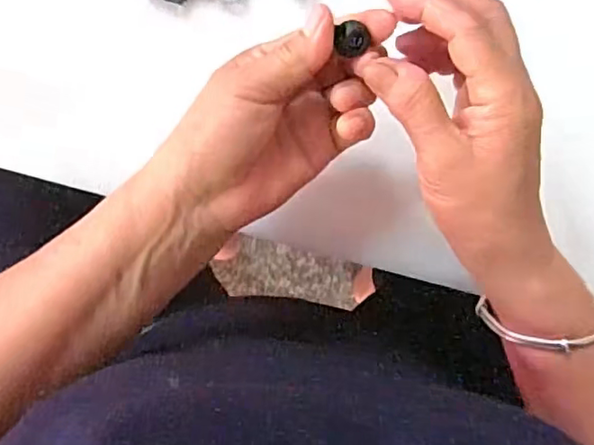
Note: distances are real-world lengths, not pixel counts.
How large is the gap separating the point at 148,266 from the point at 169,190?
0.040 m

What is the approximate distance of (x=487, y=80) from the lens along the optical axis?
0.834ft

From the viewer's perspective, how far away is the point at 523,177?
265 mm

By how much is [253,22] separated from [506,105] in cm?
18.6

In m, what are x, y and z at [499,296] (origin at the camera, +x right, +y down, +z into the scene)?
(0.098, 0.034, 0.295)

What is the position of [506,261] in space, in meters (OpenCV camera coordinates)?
(0.097, 0.016, 0.278)

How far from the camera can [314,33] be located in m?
0.265

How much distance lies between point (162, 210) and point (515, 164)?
0.537 ft

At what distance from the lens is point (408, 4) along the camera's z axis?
0.854 feet

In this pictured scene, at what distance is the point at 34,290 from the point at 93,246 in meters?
0.035

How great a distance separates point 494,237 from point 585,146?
16.7 cm

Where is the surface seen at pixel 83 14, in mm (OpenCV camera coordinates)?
(-140, -137, 363)

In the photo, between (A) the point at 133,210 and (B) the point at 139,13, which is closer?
(A) the point at 133,210

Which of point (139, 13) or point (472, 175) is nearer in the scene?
point (472, 175)

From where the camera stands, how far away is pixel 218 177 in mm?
276

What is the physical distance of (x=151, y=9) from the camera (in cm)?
36.5

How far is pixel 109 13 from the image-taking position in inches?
14.37

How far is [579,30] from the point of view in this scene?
0.389 meters

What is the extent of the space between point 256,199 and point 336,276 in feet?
2.003

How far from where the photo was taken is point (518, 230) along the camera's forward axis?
272 mm
